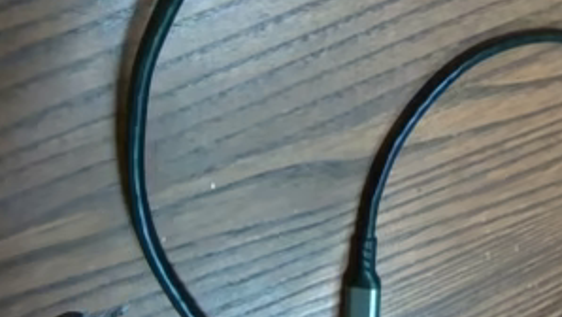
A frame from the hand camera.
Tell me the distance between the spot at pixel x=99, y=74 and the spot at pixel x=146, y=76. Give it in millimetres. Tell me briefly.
The distance is about 11 mm.
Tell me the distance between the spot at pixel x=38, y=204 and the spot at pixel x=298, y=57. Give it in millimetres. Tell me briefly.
The distance is about 76 mm.
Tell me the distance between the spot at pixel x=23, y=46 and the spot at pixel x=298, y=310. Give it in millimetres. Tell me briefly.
The distance is about 108 mm.
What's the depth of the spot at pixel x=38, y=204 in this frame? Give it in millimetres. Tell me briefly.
The camera is 167 mm from the spot at pixel x=38, y=204.
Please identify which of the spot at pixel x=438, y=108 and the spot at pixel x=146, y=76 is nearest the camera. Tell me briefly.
The spot at pixel x=146, y=76 sits closer.
